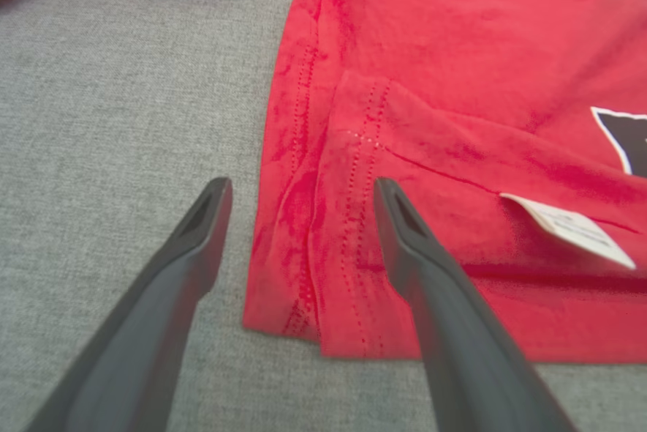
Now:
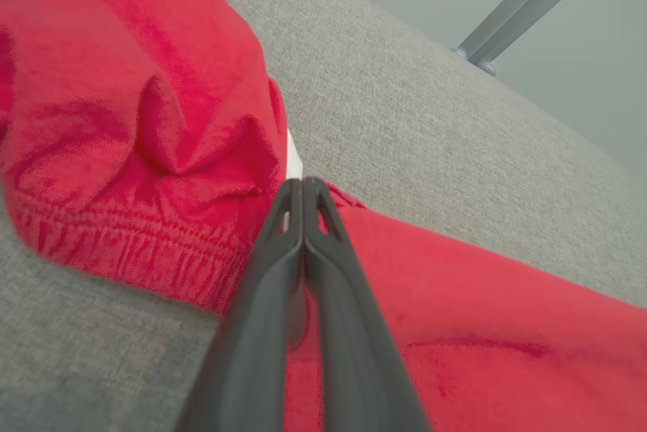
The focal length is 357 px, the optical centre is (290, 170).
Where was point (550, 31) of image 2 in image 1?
out of view
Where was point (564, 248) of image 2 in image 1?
out of view
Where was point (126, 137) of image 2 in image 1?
out of view
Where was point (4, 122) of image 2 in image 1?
out of view
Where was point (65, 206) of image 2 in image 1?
out of view
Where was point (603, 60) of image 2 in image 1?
out of view
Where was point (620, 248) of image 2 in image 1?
out of view
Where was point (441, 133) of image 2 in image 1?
out of view
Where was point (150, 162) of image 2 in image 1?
out of view
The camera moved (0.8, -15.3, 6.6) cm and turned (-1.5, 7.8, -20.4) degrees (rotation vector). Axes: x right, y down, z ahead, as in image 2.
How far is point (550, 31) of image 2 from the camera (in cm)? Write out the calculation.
In image 1: out of view, so can't triangulate
Depth ≈ 55.0 cm
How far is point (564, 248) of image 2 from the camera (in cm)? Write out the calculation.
In image 1: out of view, so can't triangulate
Depth ≈ 20.3 cm
